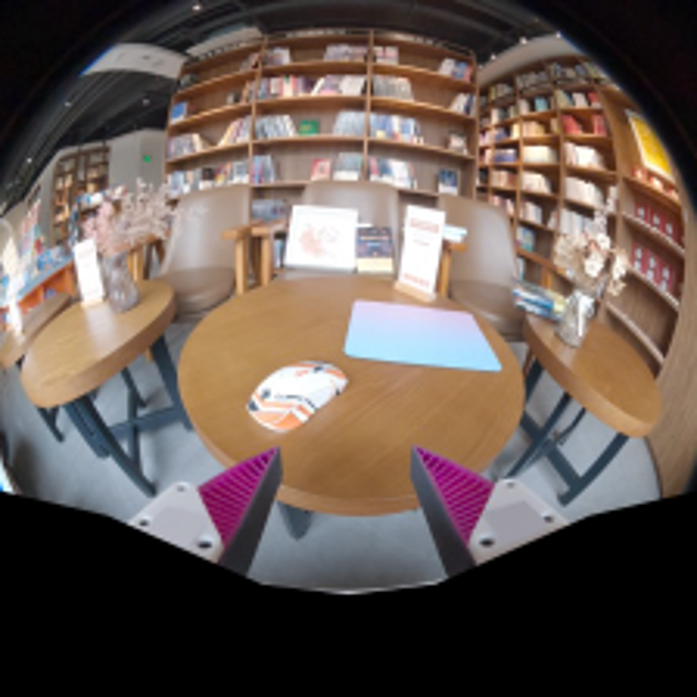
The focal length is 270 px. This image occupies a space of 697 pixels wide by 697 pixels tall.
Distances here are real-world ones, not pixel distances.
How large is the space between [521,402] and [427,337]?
0.653ft

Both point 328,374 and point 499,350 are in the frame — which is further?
point 499,350

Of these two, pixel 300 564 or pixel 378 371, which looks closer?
pixel 378 371

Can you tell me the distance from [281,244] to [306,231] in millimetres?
876

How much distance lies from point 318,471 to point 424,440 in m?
0.121

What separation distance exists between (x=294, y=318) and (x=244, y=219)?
2.869 ft

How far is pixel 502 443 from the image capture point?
0.901 feet

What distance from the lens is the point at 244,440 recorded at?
265mm

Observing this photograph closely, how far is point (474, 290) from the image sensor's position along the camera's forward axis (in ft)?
3.337

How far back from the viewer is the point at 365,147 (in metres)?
1.547

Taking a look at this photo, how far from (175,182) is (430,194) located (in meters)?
2.093

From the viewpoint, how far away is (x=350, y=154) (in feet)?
5.225

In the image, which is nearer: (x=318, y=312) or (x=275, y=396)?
(x=275, y=396)

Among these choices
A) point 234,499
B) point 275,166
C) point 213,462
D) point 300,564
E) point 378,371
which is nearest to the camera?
point 234,499

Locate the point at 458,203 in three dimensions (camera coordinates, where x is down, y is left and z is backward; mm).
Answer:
(-689, -528, -1098)

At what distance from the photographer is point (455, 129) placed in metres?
1.582

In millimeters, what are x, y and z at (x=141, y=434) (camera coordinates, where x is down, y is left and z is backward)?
(331, 791, -768)

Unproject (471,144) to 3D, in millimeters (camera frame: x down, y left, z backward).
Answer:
(-1603, -969, -1520)

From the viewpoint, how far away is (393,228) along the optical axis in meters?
1.107

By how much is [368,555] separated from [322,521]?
0.544 feet

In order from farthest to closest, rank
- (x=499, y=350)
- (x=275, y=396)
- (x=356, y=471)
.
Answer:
(x=499, y=350) > (x=275, y=396) > (x=356, y=471)

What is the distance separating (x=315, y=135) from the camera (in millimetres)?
1481

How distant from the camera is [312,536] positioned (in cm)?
59.9
